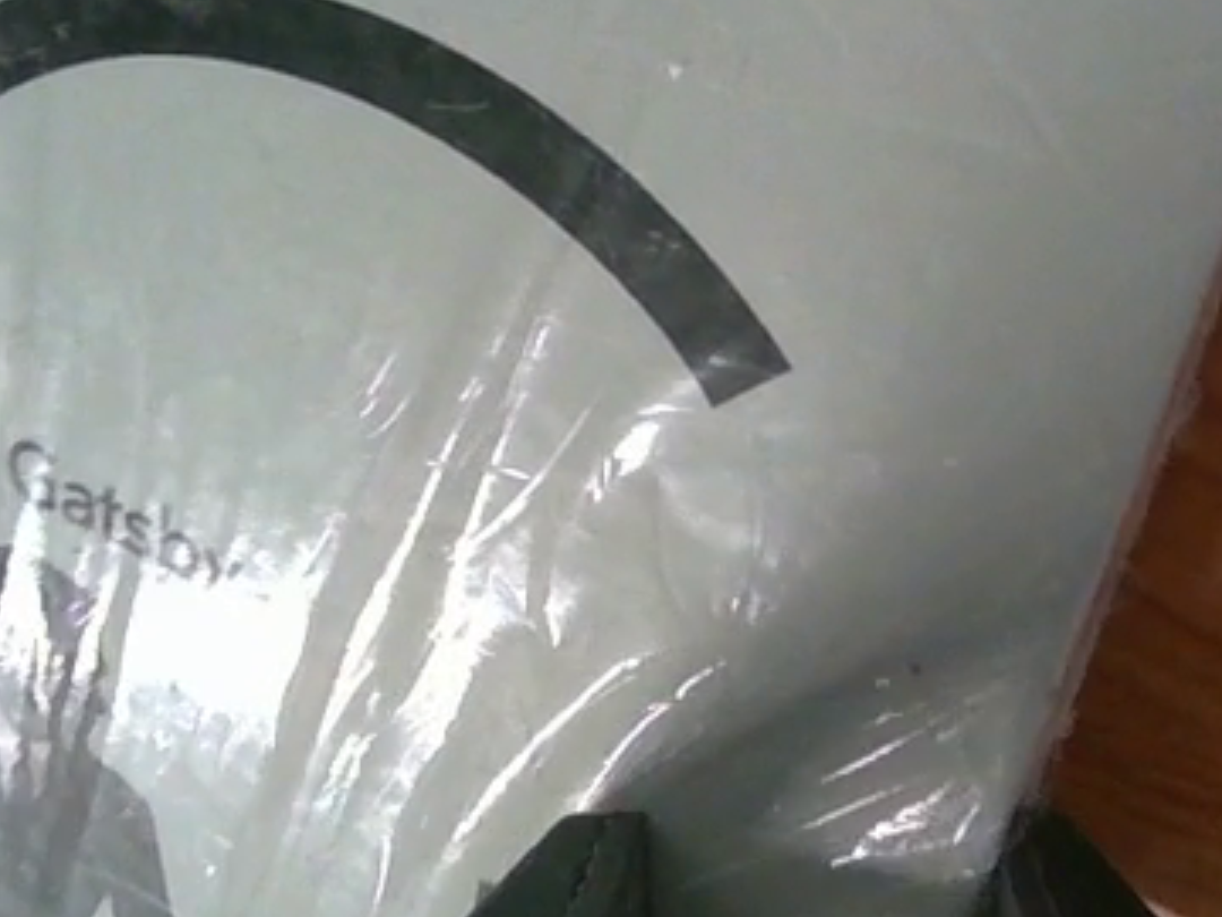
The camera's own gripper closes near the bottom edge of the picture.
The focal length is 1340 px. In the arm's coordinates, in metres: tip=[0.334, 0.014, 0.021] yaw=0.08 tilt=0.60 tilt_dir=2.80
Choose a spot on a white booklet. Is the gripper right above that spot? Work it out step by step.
White booklet: pixel (480, 178)
Going straight down, the gripper lands at: (811, 876)
Gap right in the image ≈ -0.023 m
Gap up in the image ≈ 0.049 m
Image right, in the arm's axes = (cos(yaw), sin(yaw)) = (cos(0.08), sin(0.08)) = (0.997, 0.080)
Image up, in the arm's axes = (-sin(yaw), cos(yaw)) = (-0.080, 0.997)
Move = gap right · image right + gap up · image up = -0.023 · (0.997, 0.080) + 0.049 · (-0.080, 0.997) = (-0.027, 0.047) m
New position = tip + move = (0.334, 0.014) + (-0.027, 0.047) = (0.307, 0.061) m
Length of the move = √((-0.027)² + 0.047²) = 0.054 m
Lined up (within 0.02 m)? 0.054 ≥ 0.02, so no
